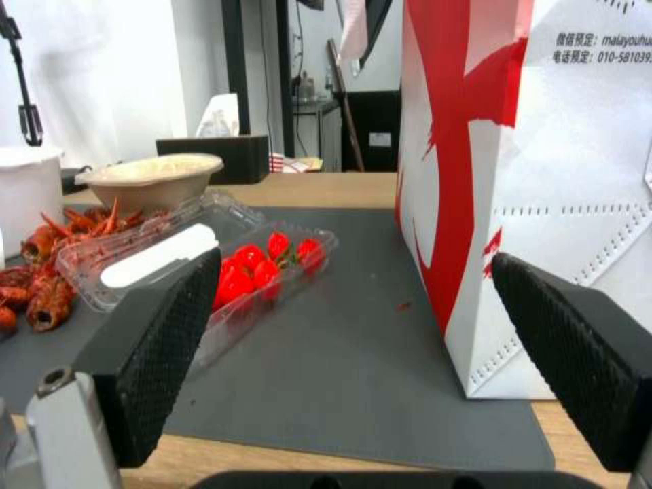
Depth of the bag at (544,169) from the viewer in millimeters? 174 millimeters
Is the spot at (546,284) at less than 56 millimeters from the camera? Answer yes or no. no
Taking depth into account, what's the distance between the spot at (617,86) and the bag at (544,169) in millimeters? 43 millimeters
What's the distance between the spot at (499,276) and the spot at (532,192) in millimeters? 81 millimeters
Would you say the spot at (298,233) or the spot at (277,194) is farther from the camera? the spot at (277,194)
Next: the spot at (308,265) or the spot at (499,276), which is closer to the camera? the spot at (499,276)
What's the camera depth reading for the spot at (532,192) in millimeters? 178 millimeters
